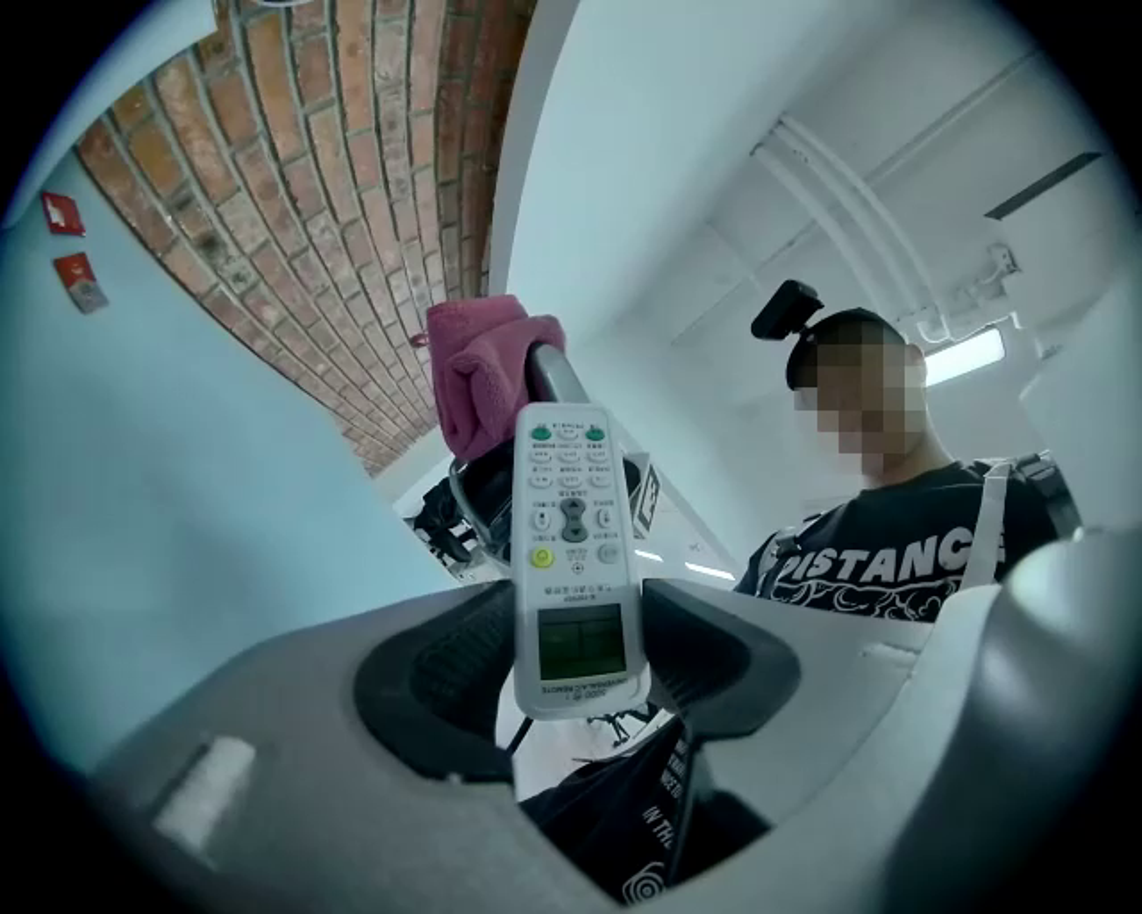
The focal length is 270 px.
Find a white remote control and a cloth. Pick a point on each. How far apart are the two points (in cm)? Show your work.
White remote control: at (571, 554), depth ~ 10.2 cm
Cloth: at (479, 366), depth ~ 11.4 cm
Difference in the image plane ~ 8.9 cm
Depth difference = 11.4 - 10.2 = 1.2 cm
Straight-line distance = sqrt(difference in the image plane**2 + depth difference**2) = sqrt(8.9**2 + 1.2**2) = 9.0 cm
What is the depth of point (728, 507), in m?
2.33
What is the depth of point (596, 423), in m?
0.12
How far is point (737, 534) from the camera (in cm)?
230.4
